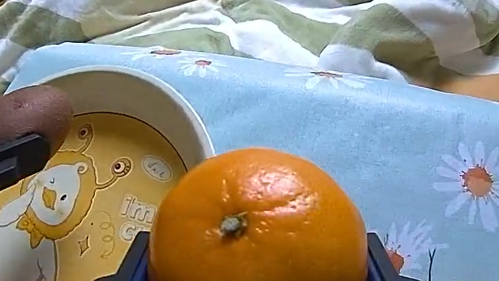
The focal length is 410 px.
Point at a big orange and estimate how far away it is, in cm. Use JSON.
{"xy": [258, 241], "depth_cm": 8.4}
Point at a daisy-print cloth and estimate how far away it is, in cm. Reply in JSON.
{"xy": [456, 226], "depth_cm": 19.5}
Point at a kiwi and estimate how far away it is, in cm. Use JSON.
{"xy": [42, 110], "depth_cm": 17.9}
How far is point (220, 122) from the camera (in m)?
0.252
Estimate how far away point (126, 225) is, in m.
0.216
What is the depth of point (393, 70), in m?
0.403
